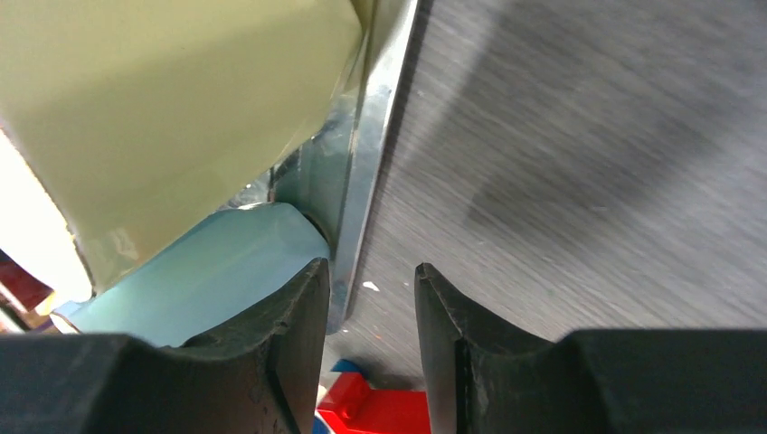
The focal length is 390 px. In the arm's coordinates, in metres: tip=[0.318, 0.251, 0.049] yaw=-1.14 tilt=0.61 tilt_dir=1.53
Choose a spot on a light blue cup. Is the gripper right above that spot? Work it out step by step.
Light blue cup: pixel (199, 272)
Where the gripper would land: (418, 217)
Gap right in the image ≈ -0.076 m
Gap up in the image ≈ -0.020 m
Image right, in the arm's axes = (cos(yaw), sin(yaw)) = (cos(-1.14), sin(-1.14)) = (0.418, -0.909)
Image up, in the arm's axes = (-sin(yaw), cos(yaw)) = (0.909, 0.418)
Move = gap right × image right + gap up × image up = -0.076 × (0.418, -0.909) + (-0.020) × (0.909, 0.418) = (-0.050, 0.061) m
New position = tip + move = (0.318, 0.251) + (-0.050, 0.061) = (0.268, 0.312) m
Distance to move = √((-0.050)² + 0.061²) = 0.079 m
Lined up (within 0.02 m)? 0.079 ≥ 0.02, so no
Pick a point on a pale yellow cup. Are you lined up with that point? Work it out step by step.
Pale yellow cup: pixel (181, 108)
Where the gripper would land: (418, 217)
Gap right in the image ≈ -0.016 m
Gap up in the image ≈ 0.073 m
Image right, in the arm's axes = (cos(yaw), sin(yaw)) = (cos(-1.14), sin(-1.14)) = (0.418, -0.909)
Image up, in the arm's axes = (-sin(yaw), cos(yaw)) = (0.909, 0.418)
Move = gap right × image right + gap up × image up = -0.016 × (0.418, -0.909) + 0.073 × (0.909, 0.418) = (0.060, 0.045) m
New position = tip + move = (0.318, 0.251) + (0.060, 0.045) = (0.378, 0.296) m
Distance to move = √(0.060² + 0.045²) = 0.075 m
Lined up (within 0.02 m)? 0.075 ≥ 0.02, so no
